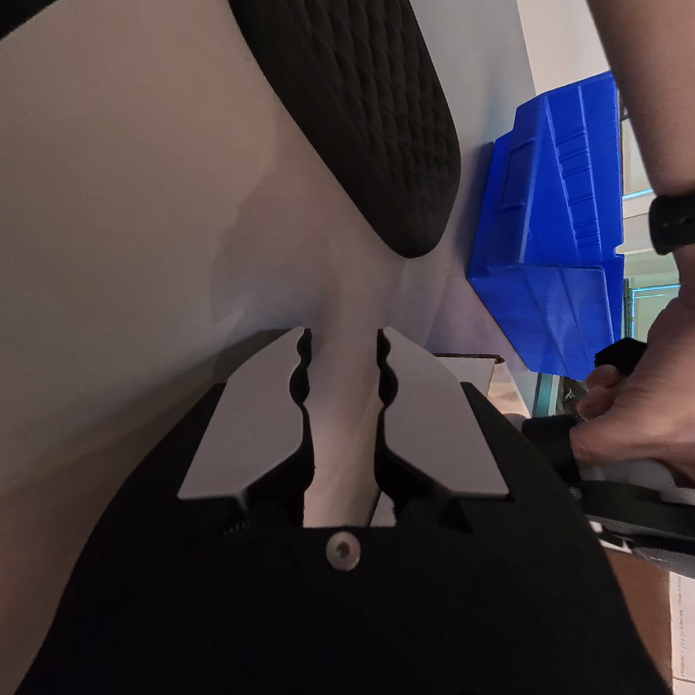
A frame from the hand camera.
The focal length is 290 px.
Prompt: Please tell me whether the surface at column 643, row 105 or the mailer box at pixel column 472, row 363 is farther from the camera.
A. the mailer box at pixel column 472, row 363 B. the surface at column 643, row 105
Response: A.

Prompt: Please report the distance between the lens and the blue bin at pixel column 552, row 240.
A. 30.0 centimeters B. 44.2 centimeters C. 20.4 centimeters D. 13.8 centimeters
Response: B.

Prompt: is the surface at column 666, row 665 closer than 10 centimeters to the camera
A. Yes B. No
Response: B.

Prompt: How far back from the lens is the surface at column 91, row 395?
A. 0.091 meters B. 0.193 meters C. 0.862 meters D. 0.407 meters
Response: A.

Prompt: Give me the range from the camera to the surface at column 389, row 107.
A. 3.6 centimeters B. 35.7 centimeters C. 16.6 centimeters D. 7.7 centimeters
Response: C.

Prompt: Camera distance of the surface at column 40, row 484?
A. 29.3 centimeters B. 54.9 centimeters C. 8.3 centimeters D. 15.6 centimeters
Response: C.

